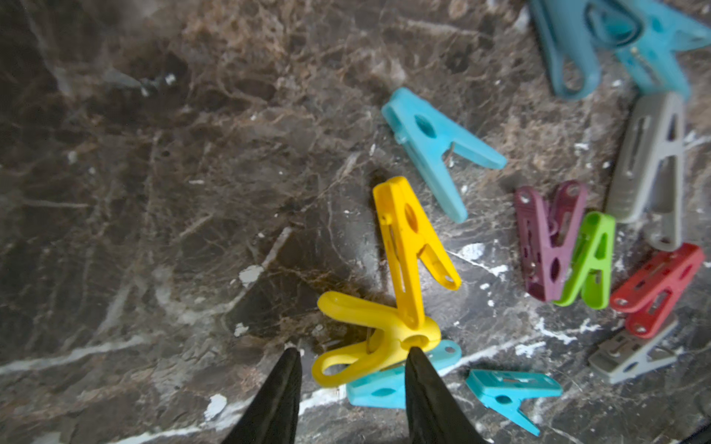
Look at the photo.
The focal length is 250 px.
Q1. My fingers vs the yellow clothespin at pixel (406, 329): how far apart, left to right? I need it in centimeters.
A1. 2.2 cm to the right

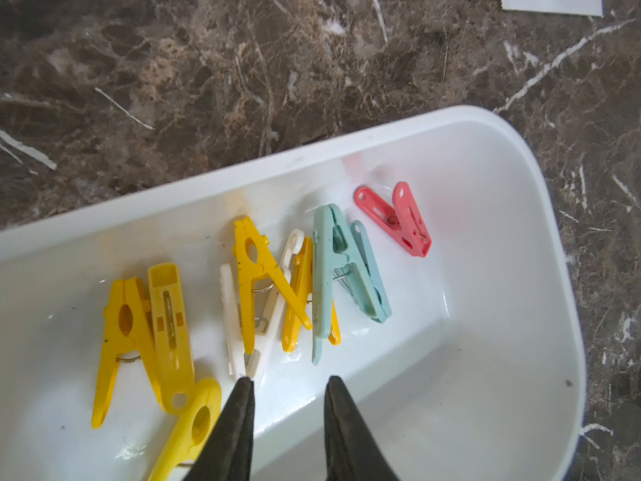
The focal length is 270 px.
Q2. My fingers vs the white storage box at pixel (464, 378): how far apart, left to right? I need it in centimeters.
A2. 11.1 cm to the right

